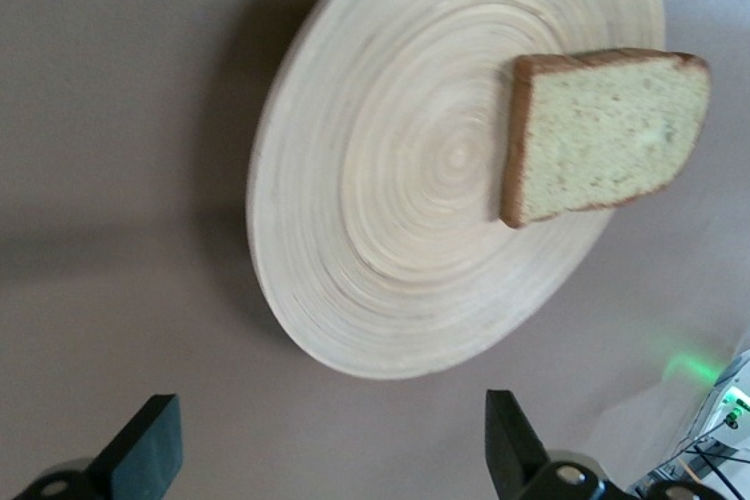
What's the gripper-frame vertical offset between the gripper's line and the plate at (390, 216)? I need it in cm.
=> up by 4.3 centimetres
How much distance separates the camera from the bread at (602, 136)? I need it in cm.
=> 33.8 centimetres
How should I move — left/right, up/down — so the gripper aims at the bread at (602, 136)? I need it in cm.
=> right by 16.4 centimetres, up by 9.3 centimetres
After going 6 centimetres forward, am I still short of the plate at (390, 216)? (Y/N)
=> Y
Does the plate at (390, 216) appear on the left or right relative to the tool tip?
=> right
